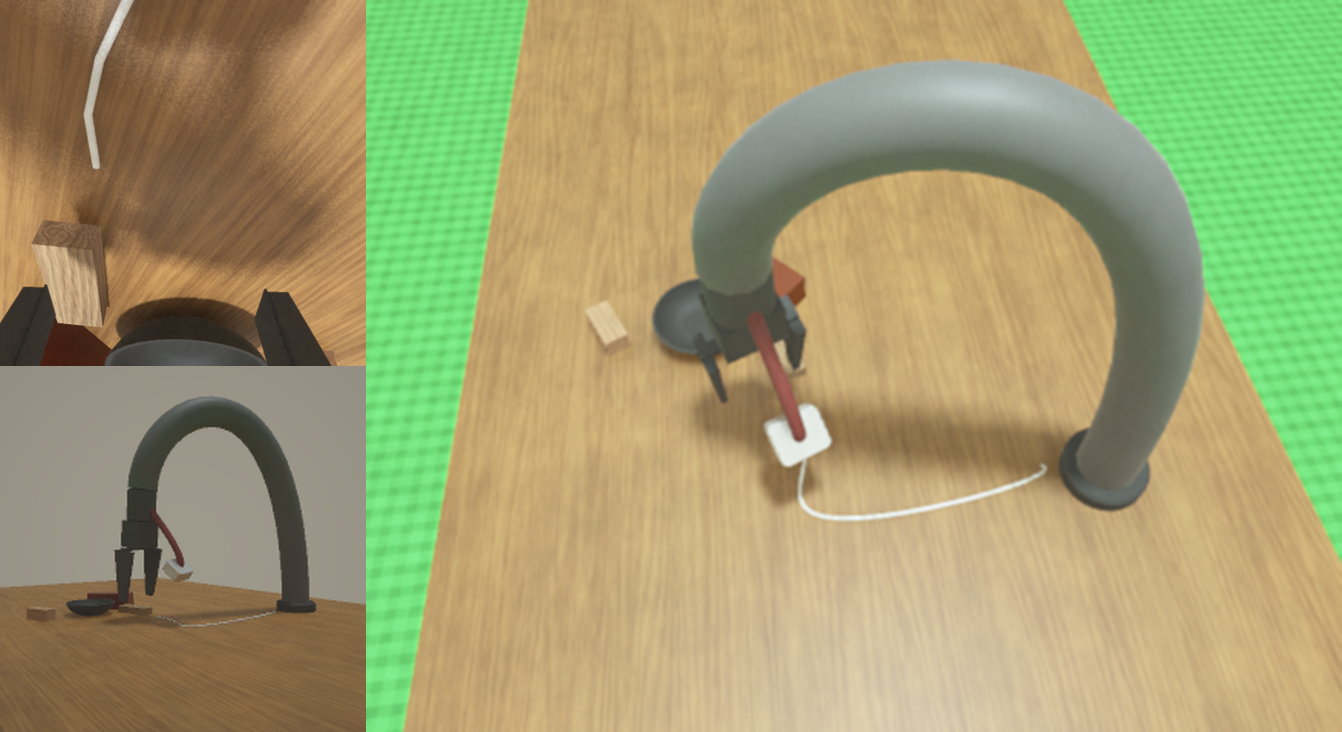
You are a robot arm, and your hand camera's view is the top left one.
1. Is the gripper going to be short of the bowl even after moving 0.04 m in the direction it points? Reply YES or NO.
YES
2. I want to know the distance between the gripper fingertips and the block at pixel 73,270. (in metres)
Distance is 0.057 m.
3. Which direction and how far sideways to align the fingertips with the bowl, in metres?
Looks like 0.021 m to the right.
